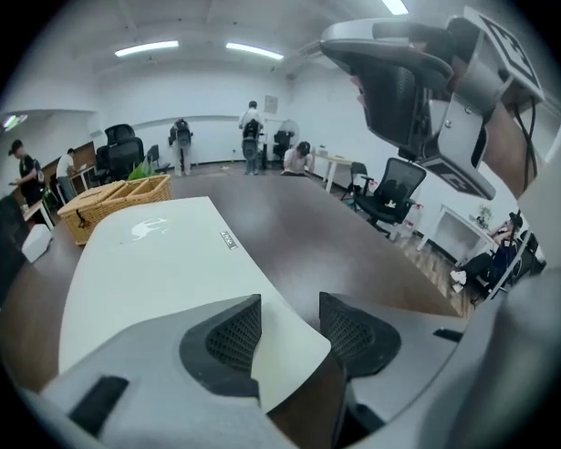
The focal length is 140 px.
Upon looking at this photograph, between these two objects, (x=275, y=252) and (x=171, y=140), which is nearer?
(x=275, y=252)

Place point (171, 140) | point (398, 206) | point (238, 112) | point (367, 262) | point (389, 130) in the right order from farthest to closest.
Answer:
1. point (238, 112)
2. point (171, 140)
3. point (398, 206)
4. point (367, 262)
5. point (389, 130)

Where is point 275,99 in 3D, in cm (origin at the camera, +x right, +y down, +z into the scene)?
(-21.7, -392.5, 349.8)

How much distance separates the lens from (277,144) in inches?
151.34

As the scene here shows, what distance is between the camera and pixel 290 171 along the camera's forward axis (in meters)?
2.242

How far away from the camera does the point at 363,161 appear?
8.256 ft

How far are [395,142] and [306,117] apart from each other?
459.6 centimetres

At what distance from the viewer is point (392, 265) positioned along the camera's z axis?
0.260 m

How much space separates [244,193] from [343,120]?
351.9 cm

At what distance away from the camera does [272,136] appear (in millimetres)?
4278

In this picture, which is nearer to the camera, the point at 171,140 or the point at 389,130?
the point at 389,130

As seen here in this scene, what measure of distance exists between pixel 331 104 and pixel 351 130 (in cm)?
96.7

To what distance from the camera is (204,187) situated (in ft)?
1.594

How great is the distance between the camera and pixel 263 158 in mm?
3833

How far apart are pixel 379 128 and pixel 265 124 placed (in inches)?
197.50

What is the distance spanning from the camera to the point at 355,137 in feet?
8.217

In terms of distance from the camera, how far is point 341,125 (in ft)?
8.771

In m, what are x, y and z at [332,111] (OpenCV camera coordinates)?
(1.251, -2.810, 2.735)

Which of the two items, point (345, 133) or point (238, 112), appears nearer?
point (345, 133)

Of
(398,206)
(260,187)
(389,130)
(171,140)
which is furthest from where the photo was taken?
(171,140)

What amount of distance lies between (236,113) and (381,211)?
4492 millimetres

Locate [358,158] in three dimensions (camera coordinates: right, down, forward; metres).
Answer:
(1.679, -1.463, 2.601)

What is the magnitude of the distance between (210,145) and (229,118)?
1002 mm
